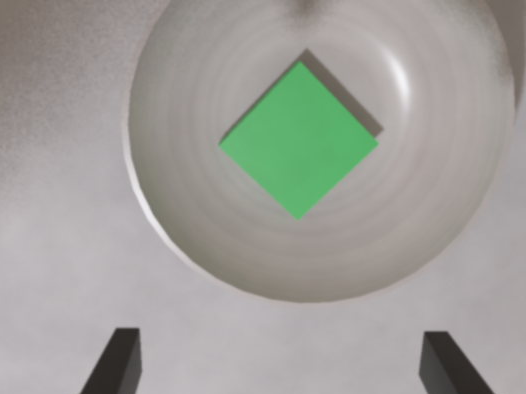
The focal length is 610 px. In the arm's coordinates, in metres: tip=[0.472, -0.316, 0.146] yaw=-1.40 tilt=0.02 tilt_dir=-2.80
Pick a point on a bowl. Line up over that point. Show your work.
Bowl: pixel (381, 76)
Where the gripper would land: (264, 182)
Gap right in the image ≈ 0.057 m
Gap up in the image ≈ 0.051 m
Image right, in the arm's axes = (cos(yaw), sin(yaw)) = (cos(-1.40), sin(-1.40)) = (0.170, -0.985)
Image up, in the arm's axes = (-sin(yaw), cos(yaw)) = (0.985, 0.170)
Move = gap right × image right + gap up × image up = 0.057 × (0.170, -0.985) + 0.051 × (0.985, 0.170) = (0.060, -0.047) m
Target = tip + move = (0.472, -0.316) + (0.060, -0.047) = (0.532, -0.363) m
Length of the move = √(0.060² + (-0.047)²) = 0.076 m
Already lined up (within 0.02 m)? 0.076 ≥ 0.02, so no
